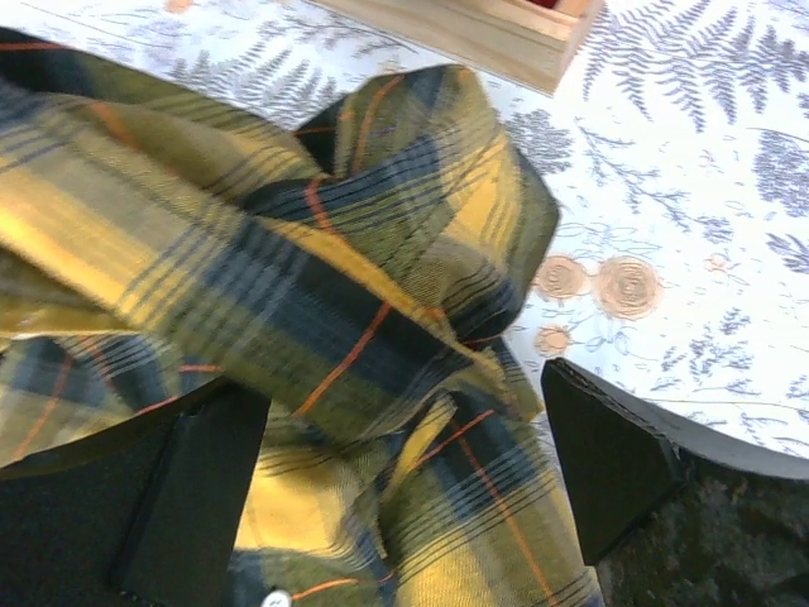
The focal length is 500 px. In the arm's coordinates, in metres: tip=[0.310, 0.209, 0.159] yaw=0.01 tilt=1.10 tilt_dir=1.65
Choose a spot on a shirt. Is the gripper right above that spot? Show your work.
Shirt: pixel (170, 196)
Where the gripper would land: (442, 393)
Offset right in the picture ≈ -0.043 m
Offset up in the picture ≈ 0.032 m
Picture right, in the arm's axes = (cos(yaw), sin(yaw)) = (cos(0.01), sin(0.01)) = (1.000, 0.010)
Picture up, in the arm's axes = (-sin(yaw), cos(yaw)) = (-0.010, 1.000)
Move = offset right × picture right + offset up × picture up = -0.043 × (1.000, 0.010) + 0.032 × (-0.010, 1.000) = (-0.043, 0.032) m
Goal = tip + move = (0.310, 0.209) + (-0.043, 0.032) = (0.267, 0.241) m
Distance to move = √((-0.043)² + 0.032²) = 0.054 m
Lined up (within 0.02 m)? 0.054 ≥ 0.02, so no
